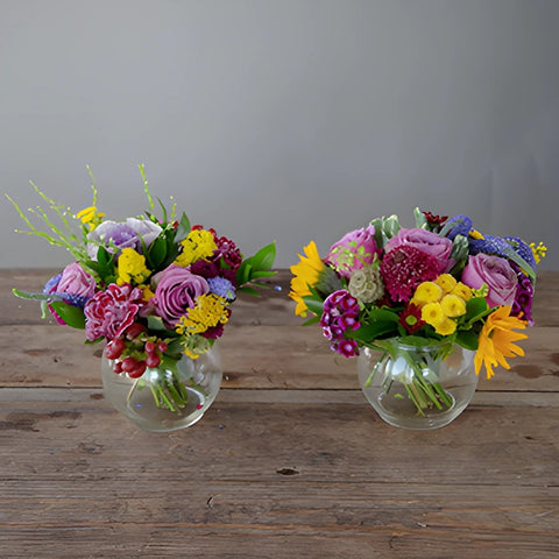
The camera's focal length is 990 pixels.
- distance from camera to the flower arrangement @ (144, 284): 102.9cm.
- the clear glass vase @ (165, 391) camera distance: 108.3cm.
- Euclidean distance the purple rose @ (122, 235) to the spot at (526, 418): 49.3cm.
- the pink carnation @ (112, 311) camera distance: 99.4cm.
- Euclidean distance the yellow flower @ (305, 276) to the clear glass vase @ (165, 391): 20.0cm.
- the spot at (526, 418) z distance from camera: 111.8cm.
